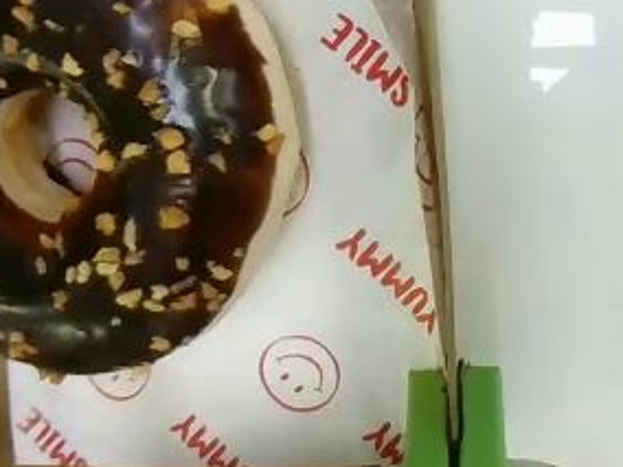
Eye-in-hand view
distance camera to point (556, 437) = 16.5 centimeters.
distance camera to point (53, 349) = 14.8 centimeters.
distance camera to point (463, 255) = 15.5 centimeters.
distance camera to point (540, 158) = 14.7 centimeters.
distance camera to point (60, 198) = 15.6 centimeters.
distance camera to point (468, 332) = 16.0 centimeters.
point (391, 347) observed depth = 16.5 centimeters.
